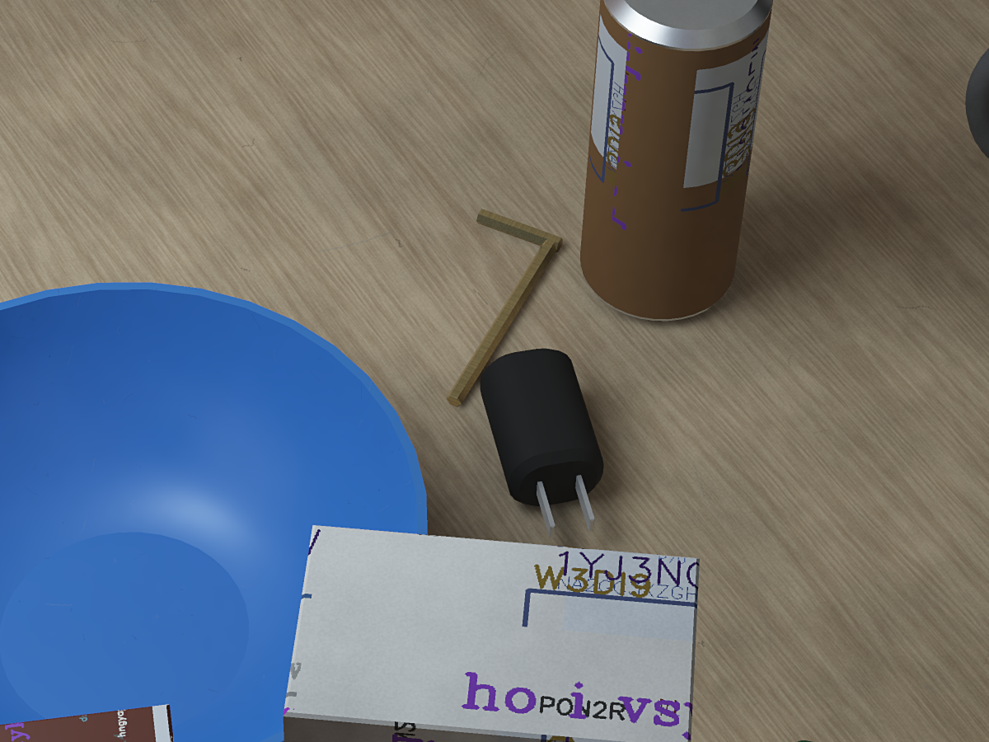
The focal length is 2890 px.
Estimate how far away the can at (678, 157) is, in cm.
93.3
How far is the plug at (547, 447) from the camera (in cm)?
93.9
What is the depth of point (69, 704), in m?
0.87
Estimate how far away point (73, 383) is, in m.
0.91
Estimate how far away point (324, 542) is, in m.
0.71
